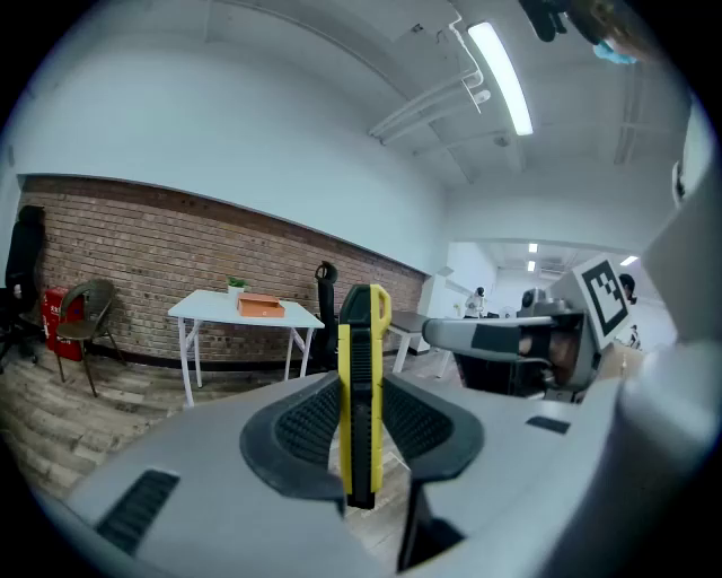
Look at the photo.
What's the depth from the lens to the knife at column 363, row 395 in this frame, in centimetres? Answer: around 10.3 centimetres
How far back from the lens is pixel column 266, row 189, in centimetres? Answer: around 117.1 centimetres
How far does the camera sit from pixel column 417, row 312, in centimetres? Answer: around 297.1 centimetres
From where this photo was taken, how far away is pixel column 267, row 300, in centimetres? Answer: around 97.9 centimetres
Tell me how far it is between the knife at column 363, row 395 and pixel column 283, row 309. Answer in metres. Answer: around 0.949 metres
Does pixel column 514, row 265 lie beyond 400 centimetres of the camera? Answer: yes
